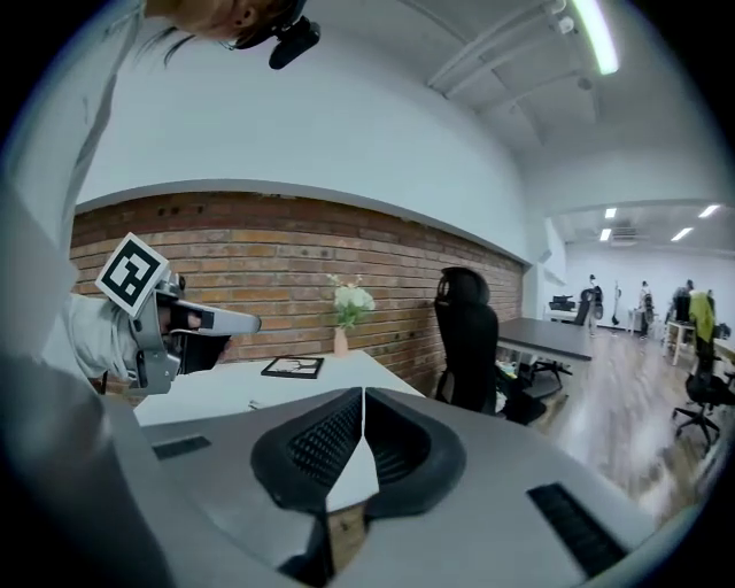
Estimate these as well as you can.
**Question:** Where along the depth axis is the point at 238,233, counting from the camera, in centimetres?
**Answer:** ~56.7 centimetres

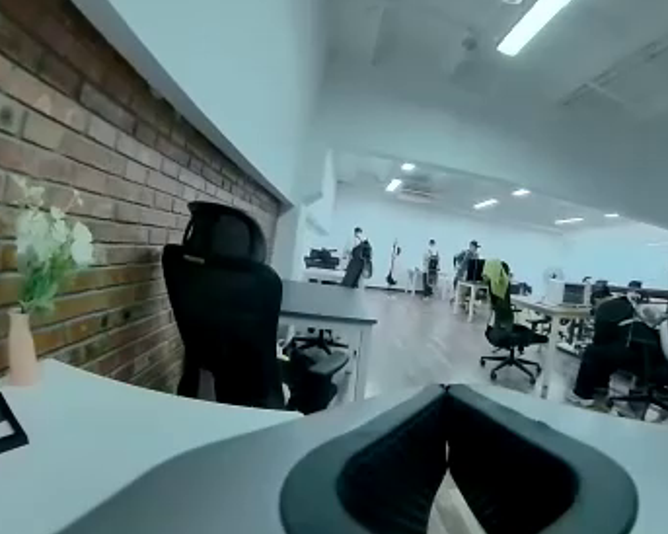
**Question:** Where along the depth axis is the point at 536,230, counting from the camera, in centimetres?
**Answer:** ~387.7 centimetres

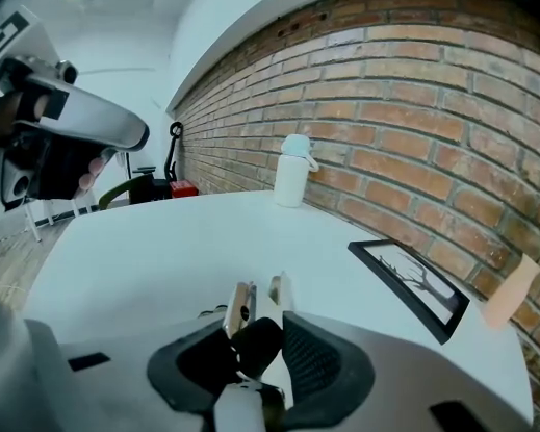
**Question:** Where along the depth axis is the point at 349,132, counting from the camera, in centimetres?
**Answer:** ~35.0 centimetres

